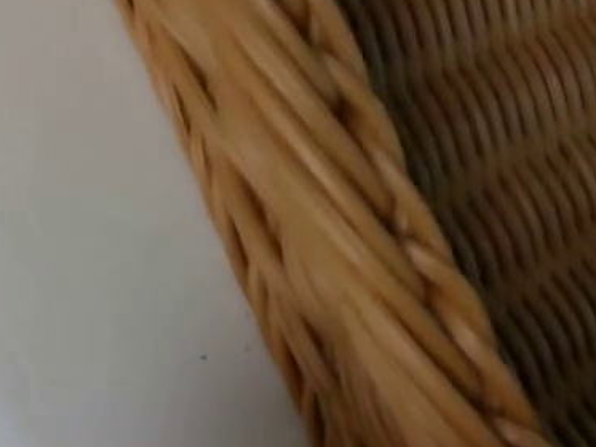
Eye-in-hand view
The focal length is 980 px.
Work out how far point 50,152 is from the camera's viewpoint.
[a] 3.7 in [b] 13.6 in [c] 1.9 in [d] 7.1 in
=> d
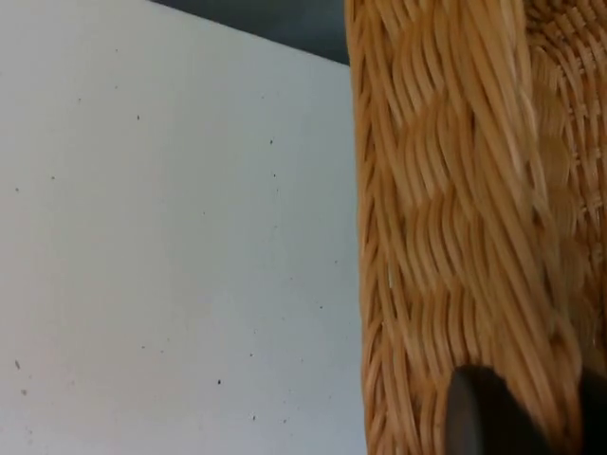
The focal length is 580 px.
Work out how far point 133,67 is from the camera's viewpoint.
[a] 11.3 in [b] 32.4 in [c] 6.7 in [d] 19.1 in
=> a
